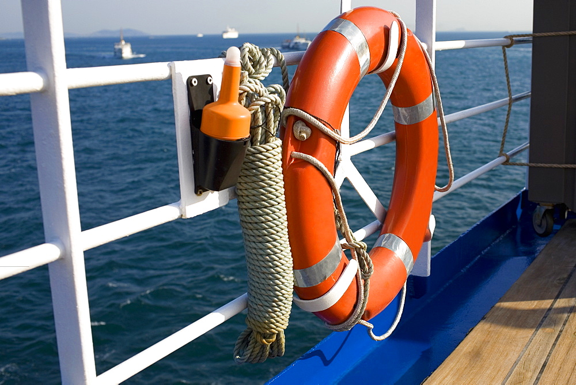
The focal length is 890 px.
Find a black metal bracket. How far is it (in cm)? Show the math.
Position in the image: (209, 147)
Edges: (195, 76), (222, 189)
Span in the image = √((222 − 195)² + (189 − 76)²) = 116 px
True span ≈ 24.1 cm
Distance = focal length × true span / span in the image = 890 × 24.1 / 116 = 184.9 cm
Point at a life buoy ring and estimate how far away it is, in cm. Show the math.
Position in the image: (313, 189)
Edges: (340, 323), (370, 7)
Span in the image = √((370 − 340)² + (323 − 7)²) = 317 px
True span ≈ 79.3 cm
Distance = focal length × true span / span in the image = 890 × 79.3 / 317 = 222.6 cm
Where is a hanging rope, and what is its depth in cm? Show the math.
Position in the image: (264, 211)
Edges: (261, 50), (264, 359)
Span in the image = √((264 − 261)² + (359 − 50)²) = 309 px
True span ≈ 67.9 cm
Distance = focal length × true span / span in the image = 890 × 67.9 / 309 = 195.6 cm
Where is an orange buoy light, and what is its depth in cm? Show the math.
Position in the image: (227, 105)
Edges: (224, 139), (233, 46)
Span in the image = √((233 − 224)² + (139 − 46)²) = 93 px
True span ≈ 18.6 cm
Distance = focal length × true span / span in the image = 890 × 18.6 / 93 = 178.0 cm
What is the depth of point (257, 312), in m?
2.005
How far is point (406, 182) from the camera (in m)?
2.590
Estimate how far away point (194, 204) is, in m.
1.896
